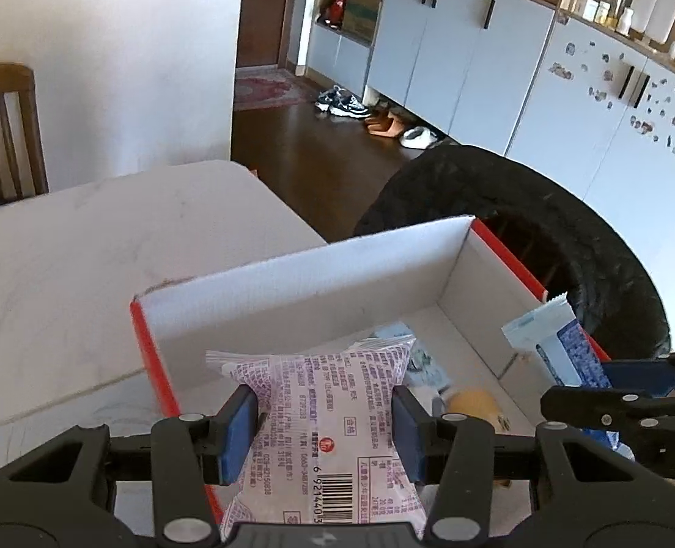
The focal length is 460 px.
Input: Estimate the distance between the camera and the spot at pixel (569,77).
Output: 153.3 cm
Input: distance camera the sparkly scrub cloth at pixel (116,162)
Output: No sparkly scrub cloth in this image
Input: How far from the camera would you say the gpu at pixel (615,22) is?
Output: No gpu in view
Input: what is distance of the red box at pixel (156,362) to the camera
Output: 23.0 cm
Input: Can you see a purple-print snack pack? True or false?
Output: True
